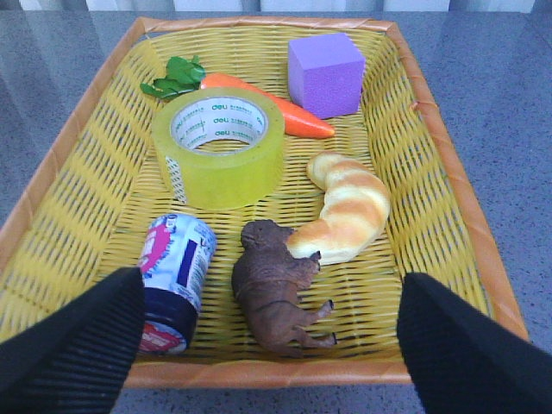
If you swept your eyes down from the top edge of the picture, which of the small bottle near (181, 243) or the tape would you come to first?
the tape

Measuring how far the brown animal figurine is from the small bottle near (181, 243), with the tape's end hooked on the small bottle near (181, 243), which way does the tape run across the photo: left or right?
right

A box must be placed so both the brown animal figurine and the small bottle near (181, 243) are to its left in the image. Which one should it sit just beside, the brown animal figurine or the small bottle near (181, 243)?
the brown animal figurine

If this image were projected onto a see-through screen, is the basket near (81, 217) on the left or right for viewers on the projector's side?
left

